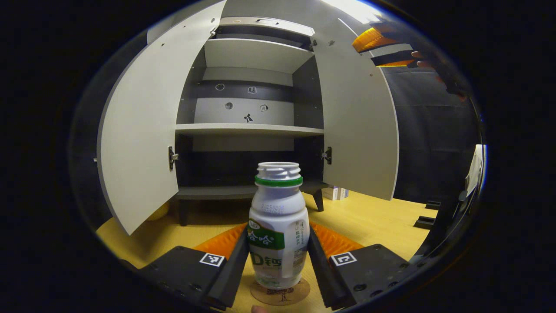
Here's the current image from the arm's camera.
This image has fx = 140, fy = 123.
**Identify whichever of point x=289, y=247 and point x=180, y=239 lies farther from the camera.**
point x=180, y=239

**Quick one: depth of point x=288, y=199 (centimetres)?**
10.4

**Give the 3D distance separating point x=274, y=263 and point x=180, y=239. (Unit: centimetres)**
29.8

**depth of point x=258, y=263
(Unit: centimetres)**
10.4

